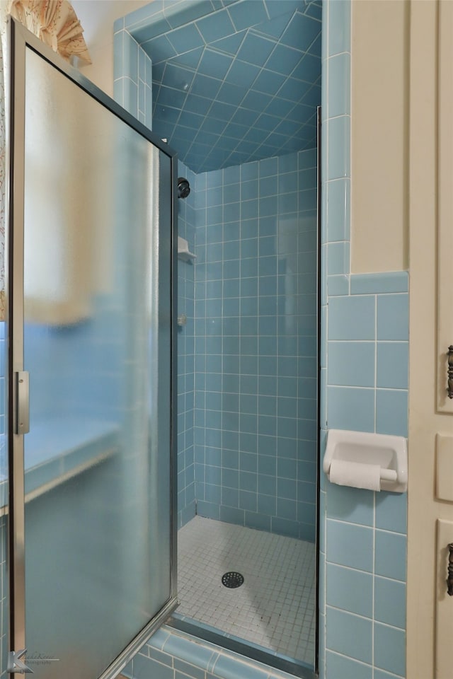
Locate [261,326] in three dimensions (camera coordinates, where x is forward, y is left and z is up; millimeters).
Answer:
(2043, -212, 79)

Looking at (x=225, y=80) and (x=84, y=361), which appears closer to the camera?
(x=84, y=361)

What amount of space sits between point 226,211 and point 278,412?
1291 millimetres

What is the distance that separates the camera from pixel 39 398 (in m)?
0.79

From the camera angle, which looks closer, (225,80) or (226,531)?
(225,80)

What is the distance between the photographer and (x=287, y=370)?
1.98m

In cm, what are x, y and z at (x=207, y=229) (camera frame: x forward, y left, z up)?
(219, 13, 71)

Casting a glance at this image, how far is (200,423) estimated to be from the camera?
2211 millimetres

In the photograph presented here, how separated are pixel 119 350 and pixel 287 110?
139 cm

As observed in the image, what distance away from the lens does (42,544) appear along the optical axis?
804 mm

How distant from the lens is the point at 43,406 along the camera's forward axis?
0.80 metres

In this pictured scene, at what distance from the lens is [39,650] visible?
2.64ft

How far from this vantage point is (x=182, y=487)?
6.86ft

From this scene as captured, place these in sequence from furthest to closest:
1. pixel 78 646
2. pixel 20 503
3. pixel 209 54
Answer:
1. pixel 209 54
2. pixel 78 646
3. pixel 20 503

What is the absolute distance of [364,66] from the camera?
942 millimetres

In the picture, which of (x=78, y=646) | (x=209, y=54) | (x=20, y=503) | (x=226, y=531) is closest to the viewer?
(x=20, y=503)

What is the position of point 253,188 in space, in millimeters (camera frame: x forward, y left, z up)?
(2072, -163, 928)

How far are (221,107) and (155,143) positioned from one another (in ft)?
2.01

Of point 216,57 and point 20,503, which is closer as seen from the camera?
point 20,503

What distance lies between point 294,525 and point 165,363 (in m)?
1.36

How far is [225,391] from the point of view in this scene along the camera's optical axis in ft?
7.01

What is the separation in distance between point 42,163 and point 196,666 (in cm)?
151

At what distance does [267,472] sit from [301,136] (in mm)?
1900
